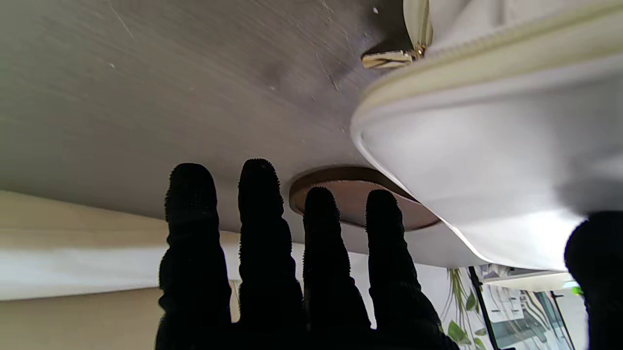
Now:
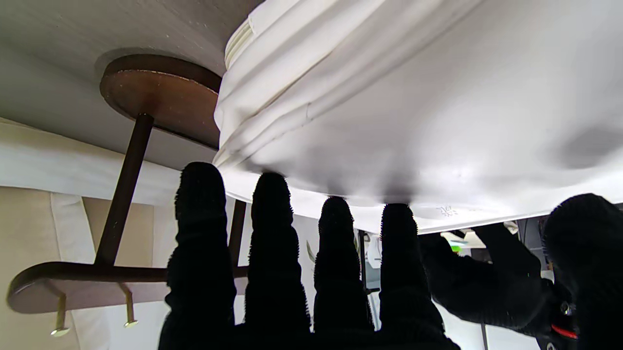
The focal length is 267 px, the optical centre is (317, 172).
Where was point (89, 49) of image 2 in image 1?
[288, 171]
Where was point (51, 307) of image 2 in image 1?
out of view
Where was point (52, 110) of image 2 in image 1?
[235, 212]
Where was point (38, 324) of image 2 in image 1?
out of view
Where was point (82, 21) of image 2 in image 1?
[295, 155]
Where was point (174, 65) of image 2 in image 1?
[351, 170]
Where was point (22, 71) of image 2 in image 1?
[231, 191]
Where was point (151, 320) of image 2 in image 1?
out of view
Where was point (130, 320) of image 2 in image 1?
out of view
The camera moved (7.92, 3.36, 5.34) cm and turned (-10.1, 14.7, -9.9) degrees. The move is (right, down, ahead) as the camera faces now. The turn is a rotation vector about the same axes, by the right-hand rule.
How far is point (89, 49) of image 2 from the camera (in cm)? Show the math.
Match in image 1: (288, 171)
Lens distortion: small
Corrected for the turn = (288, 171) rotated by (10.1, -14.7, 9.9) degrees = (219, 110)
Disparity in x = 219 - 89 = 130 px
Pixels from centre = 219 - 317 = -98 px
Depth = (focal length * move right - pixels from centre * move ahead) / disparity = (267 * 7.92 - (-98) * 5.34) / 130 = (2114.64 - (-523.32)) / 130 = 2637.96 / 130 = 20.3 cm
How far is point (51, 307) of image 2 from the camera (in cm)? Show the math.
Match in image 1: out of view, so can't triangulate
Depth: about 20.3 cm
